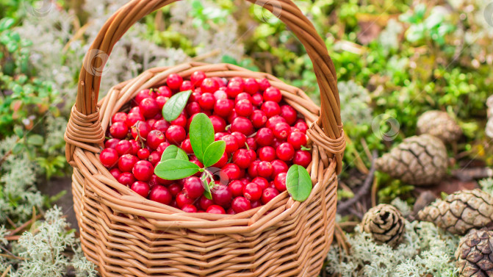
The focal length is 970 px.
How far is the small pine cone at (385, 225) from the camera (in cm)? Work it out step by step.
Opposite edges: (360, 224), (405, 224)
Physical size ≈ 2.5 cm
Size in the image = 405 − 360 = 45 px
Depth = focal length × physical size / size in the image = 970 × 2.5 / 45 = 53.9 cm
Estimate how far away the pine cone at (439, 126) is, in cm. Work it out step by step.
Opposite edges: (417, 118), (462, 133)
Physical size ≈ 3.0 cm
Size in the image = √((462 − 417)² + (133 − 118)²) = 47 px
Depth = focal length × physical size / size in the image = 970 × 3.0 / 47 = 61.9 cm
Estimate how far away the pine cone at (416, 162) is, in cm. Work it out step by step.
Opposite edges: (374, 161), (448, 161)
Physical size ≈ 4.5 cm
Size in the image = 448 − 374 = 74 px
Depth = focal length × physical size / size in the image = 970 × 4.5 / 74 = 59.0 cm
